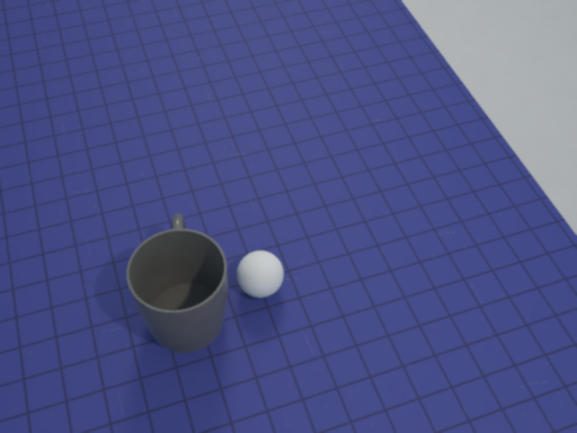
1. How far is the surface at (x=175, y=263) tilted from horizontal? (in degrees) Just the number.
85
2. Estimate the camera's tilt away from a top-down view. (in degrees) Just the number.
37
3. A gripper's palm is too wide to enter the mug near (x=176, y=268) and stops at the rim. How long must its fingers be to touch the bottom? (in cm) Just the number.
7.6
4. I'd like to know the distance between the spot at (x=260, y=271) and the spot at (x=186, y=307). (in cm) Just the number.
7.7
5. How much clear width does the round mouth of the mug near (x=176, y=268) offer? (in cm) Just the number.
7.7
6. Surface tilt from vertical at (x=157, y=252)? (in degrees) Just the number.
2
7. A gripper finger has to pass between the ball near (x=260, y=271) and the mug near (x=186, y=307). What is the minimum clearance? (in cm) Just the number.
1.7
